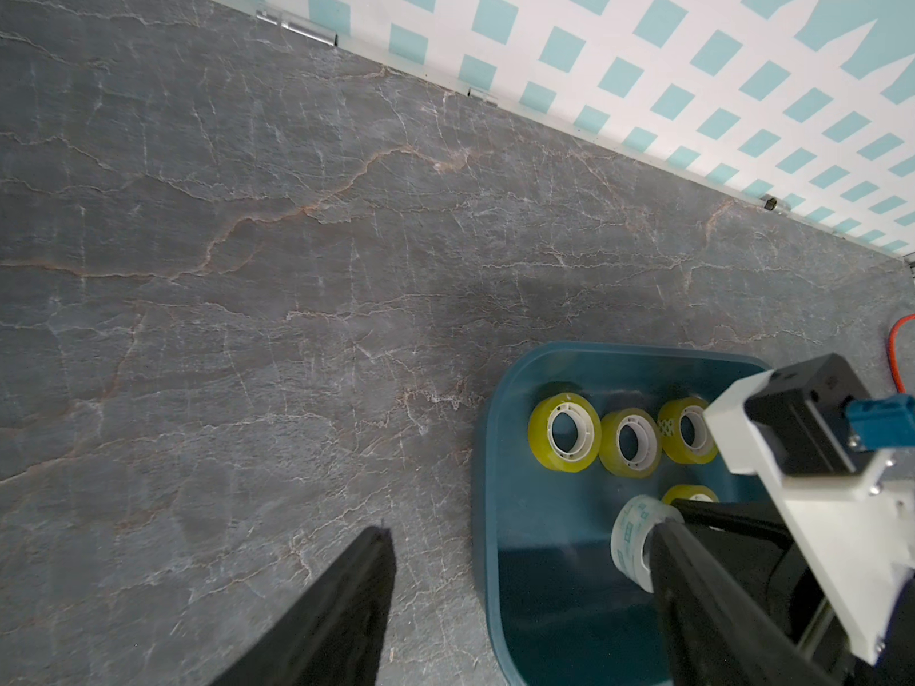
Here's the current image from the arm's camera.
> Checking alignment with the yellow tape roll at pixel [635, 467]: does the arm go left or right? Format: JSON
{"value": "right"}
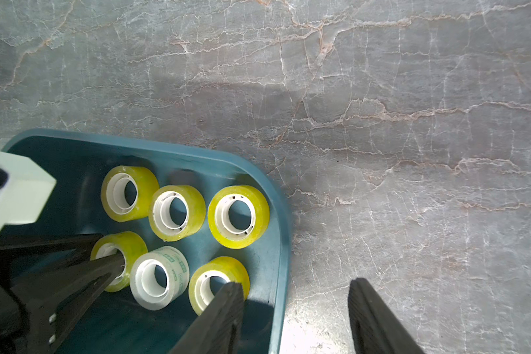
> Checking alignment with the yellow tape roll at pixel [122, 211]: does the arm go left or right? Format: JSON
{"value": "left"}
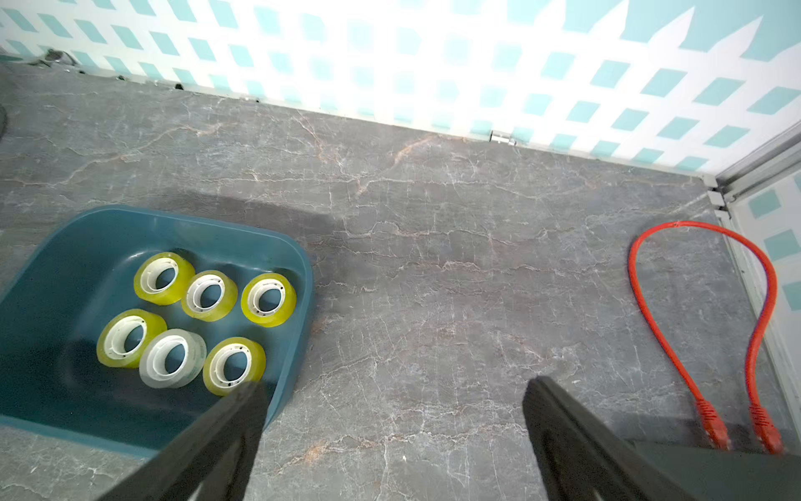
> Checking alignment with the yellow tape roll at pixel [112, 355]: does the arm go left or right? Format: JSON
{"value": "left"}
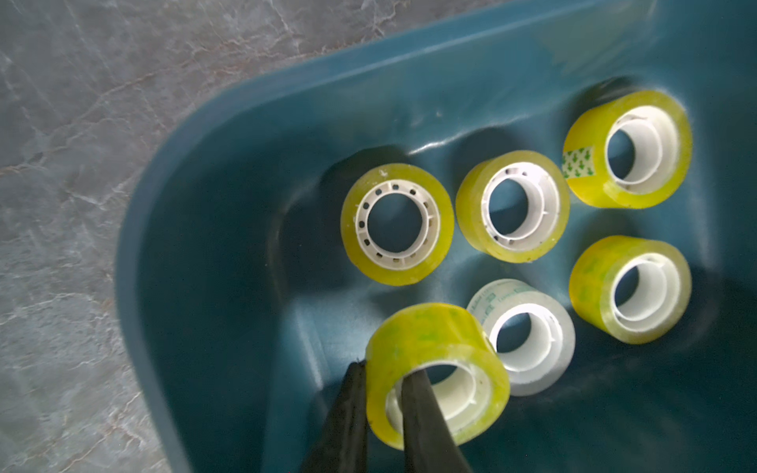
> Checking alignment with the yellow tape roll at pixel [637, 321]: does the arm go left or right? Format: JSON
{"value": "right"}
